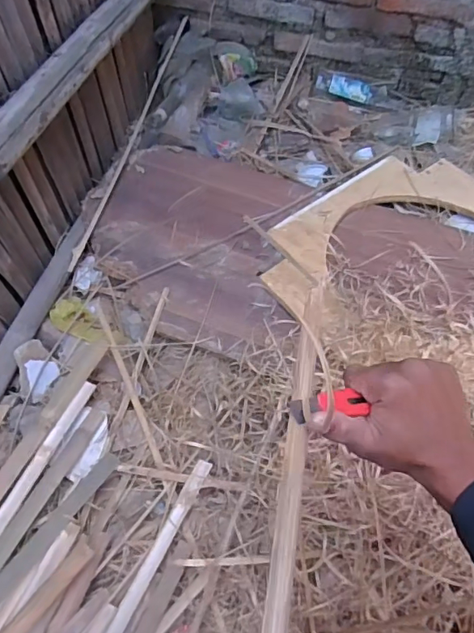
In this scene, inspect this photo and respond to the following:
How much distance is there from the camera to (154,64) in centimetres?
120.1

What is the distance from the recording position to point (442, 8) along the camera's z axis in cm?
103.7

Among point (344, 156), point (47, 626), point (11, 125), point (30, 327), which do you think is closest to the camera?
point (47, 626)

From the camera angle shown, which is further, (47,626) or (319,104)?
(319,104)

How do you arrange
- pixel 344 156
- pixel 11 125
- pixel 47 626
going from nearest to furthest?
pixel 47 626, pixel 11 125, pixel 344 156

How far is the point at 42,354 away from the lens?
2.744 feet

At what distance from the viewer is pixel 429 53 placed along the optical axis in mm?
1116

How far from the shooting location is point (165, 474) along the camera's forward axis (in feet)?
2.395

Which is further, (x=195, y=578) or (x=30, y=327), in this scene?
(x=30, y=327)

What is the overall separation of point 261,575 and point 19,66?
83.2cm

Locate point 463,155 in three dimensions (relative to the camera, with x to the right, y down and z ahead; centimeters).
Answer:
(49.1, -35.0, 108.1)

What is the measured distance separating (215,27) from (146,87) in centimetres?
21.8

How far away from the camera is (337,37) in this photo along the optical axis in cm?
115.4

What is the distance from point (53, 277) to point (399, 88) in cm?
91.5

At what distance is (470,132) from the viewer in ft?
3.693

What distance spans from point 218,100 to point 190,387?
27.84 inches

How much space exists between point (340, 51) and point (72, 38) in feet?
2.106

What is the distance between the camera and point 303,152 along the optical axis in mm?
1110

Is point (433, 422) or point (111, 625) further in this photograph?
point (111, 625)

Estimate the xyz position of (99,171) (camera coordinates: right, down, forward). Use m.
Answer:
(-0.298, -0.314, 1.075)

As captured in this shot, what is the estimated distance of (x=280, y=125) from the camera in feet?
3.765

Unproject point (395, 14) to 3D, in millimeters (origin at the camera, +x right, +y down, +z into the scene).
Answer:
(344, -655, 1082)

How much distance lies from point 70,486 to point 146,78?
93.2 centimetres
